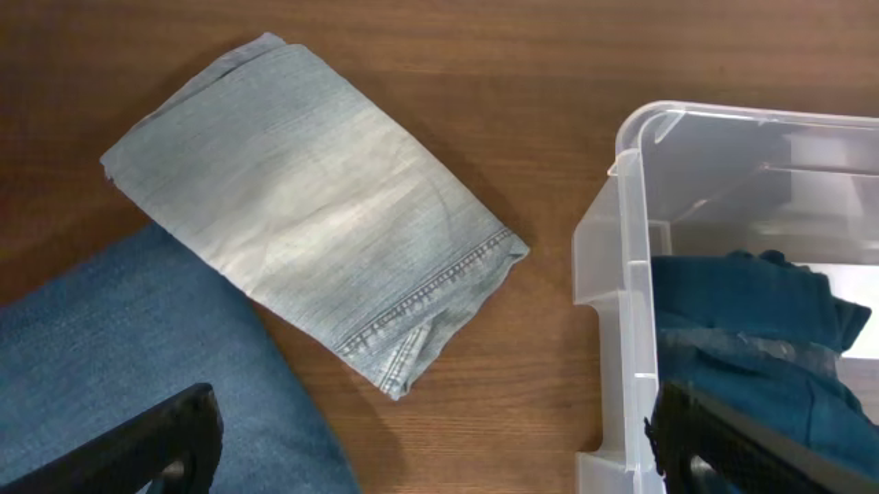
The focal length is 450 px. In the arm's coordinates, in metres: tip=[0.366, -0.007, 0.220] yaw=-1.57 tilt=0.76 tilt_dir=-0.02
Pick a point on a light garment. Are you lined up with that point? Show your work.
Light garment: at (269, 166)
Spot straight below the gripper: (430, 392)
Offset right in the image: about -0.112 m
Offset up in the image: about 0.144 m
Image right, in the arm's axes = (cos(yaw), sin(yaw)) = (cos(-1.57), sin(-1.57)) = (0.001, -1.000)
Image up, in the arm's axes = (-sin(yaw), cos(yaw)) = (1.000, 0.001)
Move = offset right * image right + offset up * image up = -0.112 * (0.001, -1.000) + 0.144 * (1.000, 0.001) = (0.144, 0.112) m
New position = tip + move = (0.366, -0.007) + (0.144, 0.112) = (0.510, 0.105) m
Distance to move = sqrt(0.144^2 + 0.112^2) = 0.182 m
Lined up (within 0.02 m)? 0.182 >= 0.02, so no
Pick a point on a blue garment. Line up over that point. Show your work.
Blue garment: at (139, 328)
Spot straight below the gripper: (430, 392)
Offset right in the image: about -0.179 m
Offset up in the image: about 0.035 m
Image right, in the arm's axes = (cos(yaw), sin(yaw)) = (cos(-1.57), sin(-1.57)) = (0.001, -1.000)
Image up, in the arm's axes = (-sin(yaw), cos(yaw)) = (1.000, 0.001)
Move = offset right * image right + offset up * image up = -0.179 * (0.001, -1.000) + 0.035 * (1.000, 0.001) = (0.035, 0.179) m
New position = tip + move = (0.366, -0.007) + (0.035, 0.179) = (0.401, 0.172) m
Distance to move = sqrt(0.035^2 + 0.179^2) = 0.182 m
Lined up already (within 0.02 m)? 0.182 >= 0.02, so no
